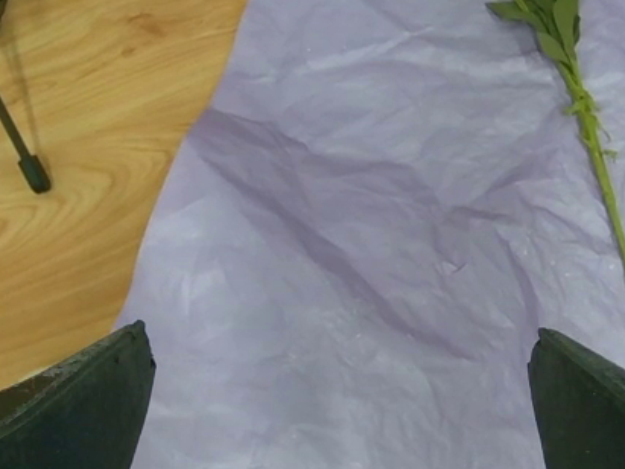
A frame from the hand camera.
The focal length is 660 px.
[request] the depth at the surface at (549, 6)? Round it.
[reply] 0.36 m
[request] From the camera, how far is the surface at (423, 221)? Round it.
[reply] 0.35 m
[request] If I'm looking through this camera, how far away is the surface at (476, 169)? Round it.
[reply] 0.36 m
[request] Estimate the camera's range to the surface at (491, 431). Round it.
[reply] 0.32 m
